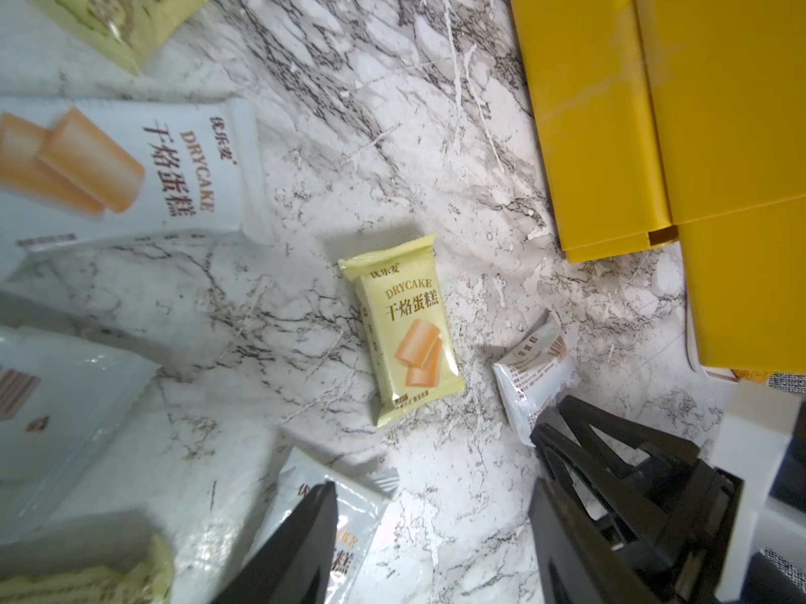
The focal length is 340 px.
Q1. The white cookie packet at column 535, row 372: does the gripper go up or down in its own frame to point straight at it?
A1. It's down.

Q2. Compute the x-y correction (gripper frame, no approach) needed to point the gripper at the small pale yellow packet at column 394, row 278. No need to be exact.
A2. Go 2 cm left and 3 cm up.

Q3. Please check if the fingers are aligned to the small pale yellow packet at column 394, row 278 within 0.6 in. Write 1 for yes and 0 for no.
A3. 0

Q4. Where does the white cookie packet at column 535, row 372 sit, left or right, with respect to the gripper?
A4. My answer: right.

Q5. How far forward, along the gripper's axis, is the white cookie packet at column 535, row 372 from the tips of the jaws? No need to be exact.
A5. About 11 cm, forward only.

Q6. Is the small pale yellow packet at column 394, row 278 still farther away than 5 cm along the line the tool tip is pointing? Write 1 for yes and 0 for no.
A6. 1

